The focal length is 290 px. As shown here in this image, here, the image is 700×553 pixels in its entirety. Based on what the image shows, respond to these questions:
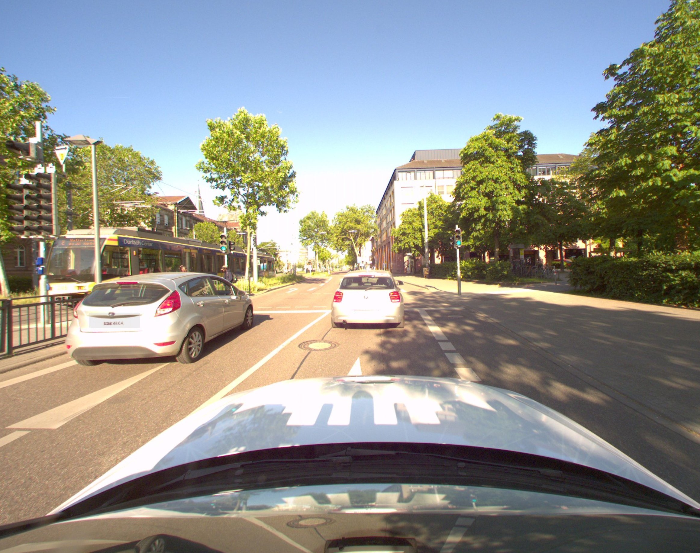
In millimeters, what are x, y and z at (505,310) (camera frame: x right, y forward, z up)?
(4891, 8952, -1064)

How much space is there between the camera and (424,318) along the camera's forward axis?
8.23 meters

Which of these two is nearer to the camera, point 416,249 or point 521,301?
point 521,301

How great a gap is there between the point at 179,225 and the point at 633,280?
7800 centimetres

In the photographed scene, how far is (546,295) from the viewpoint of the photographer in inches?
465

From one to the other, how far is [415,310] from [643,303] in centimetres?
697

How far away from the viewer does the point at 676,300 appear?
819 centimetres

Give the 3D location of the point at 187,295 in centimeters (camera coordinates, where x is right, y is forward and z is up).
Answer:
(-264, 498, -30)

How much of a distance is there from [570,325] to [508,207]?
1433 cm

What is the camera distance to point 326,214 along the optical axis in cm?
6283

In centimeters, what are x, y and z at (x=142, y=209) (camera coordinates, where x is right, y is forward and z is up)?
(-2361, 3471, 760)

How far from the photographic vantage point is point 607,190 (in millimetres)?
10072

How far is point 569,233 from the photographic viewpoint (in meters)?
27.1

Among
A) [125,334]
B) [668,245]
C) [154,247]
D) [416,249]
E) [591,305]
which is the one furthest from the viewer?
[416,249]

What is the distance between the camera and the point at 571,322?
268 inches

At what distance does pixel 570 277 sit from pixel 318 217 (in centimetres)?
5294

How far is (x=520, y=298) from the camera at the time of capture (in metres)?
11.7

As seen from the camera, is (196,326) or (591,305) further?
(591,305)

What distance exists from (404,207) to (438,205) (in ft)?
76.9

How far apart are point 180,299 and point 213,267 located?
17.8m

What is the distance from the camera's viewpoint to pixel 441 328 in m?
6.90

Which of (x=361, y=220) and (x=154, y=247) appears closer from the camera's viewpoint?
(x=154, y=247)

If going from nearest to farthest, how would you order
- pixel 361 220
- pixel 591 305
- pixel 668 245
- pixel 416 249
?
pixel 591 305 < pixel 668 245 < pixel 416 249 < pixel 361 220
